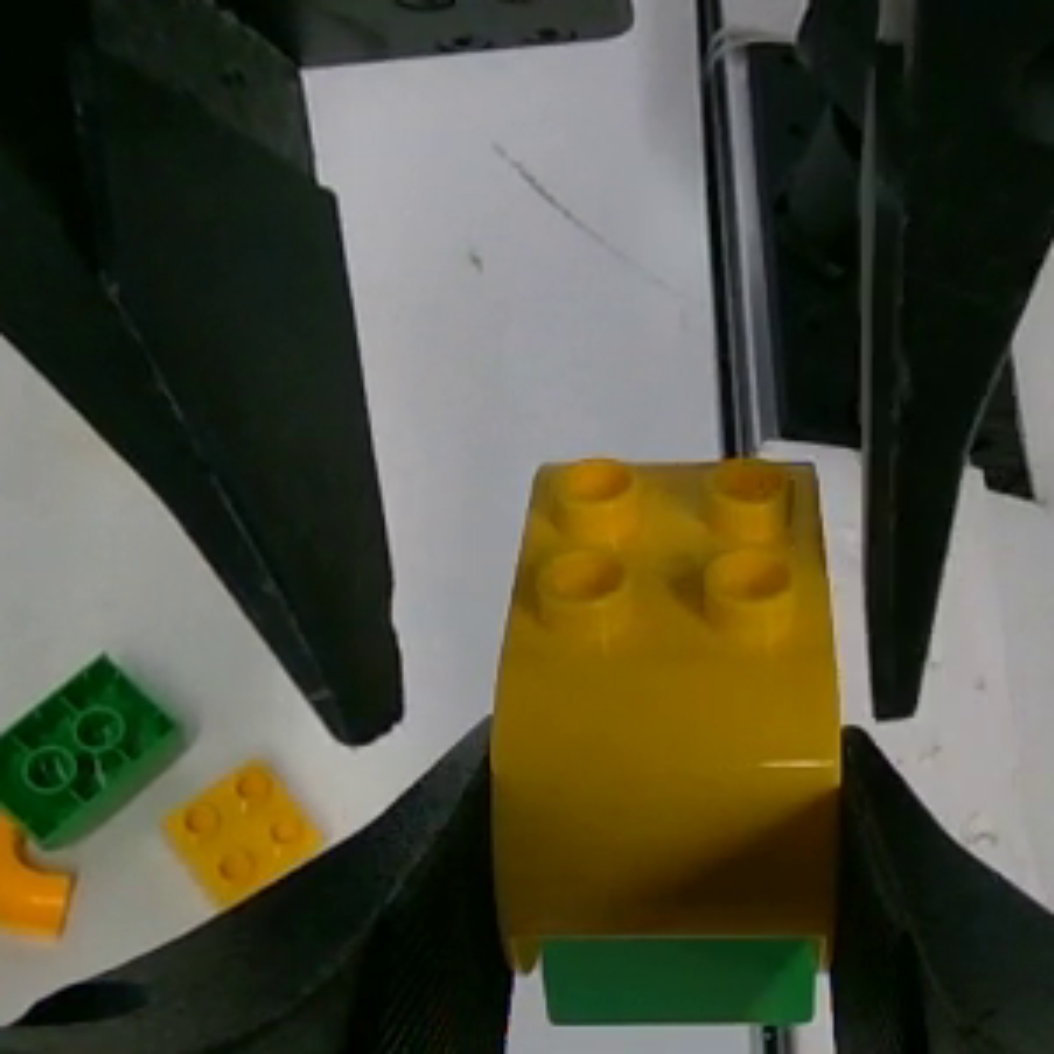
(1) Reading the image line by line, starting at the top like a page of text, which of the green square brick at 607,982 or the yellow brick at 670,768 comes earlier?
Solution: the yellow brick
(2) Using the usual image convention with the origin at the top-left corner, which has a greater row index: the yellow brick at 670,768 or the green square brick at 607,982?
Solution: the green square brick
